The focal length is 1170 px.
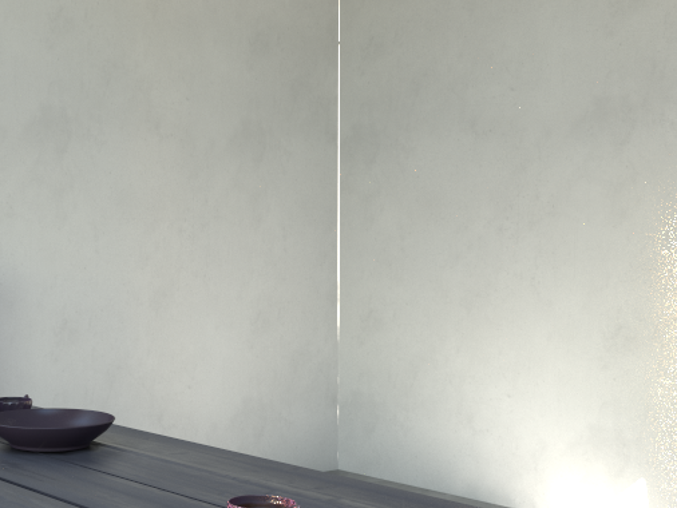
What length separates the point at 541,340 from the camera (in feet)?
16.8

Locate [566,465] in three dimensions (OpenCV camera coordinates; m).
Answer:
(0.91, 0.87, 5.03)

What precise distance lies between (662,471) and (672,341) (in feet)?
1.63

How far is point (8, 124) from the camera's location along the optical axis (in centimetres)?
460

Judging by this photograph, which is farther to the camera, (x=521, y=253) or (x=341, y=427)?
(x=341, y=427)

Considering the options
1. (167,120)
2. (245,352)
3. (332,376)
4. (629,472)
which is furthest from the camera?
(332,376)

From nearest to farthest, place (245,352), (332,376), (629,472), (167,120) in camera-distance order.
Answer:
(629,472), (167,120), (245,352), (332,376)

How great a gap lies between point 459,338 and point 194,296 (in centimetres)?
119

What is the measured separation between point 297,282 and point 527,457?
1.34 m

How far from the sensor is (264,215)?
18.3 ft

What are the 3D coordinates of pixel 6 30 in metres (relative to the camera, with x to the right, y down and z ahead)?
(-1.31, -0.91, 4.59)

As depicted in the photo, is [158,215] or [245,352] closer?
[158,215]

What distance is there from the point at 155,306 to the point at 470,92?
1663 millimetres

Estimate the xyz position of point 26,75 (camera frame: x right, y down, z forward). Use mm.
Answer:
(-1248, -732, 4660)

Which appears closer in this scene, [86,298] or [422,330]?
[86,298]

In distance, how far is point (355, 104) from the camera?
5.84 m

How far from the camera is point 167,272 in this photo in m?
5.18

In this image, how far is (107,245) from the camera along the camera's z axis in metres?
4.94

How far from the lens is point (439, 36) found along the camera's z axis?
5.48 meters

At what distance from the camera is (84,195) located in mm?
4861

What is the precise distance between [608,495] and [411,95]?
1.96m

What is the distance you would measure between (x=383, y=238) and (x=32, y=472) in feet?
13.3

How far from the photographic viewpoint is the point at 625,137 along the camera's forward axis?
15.9ft
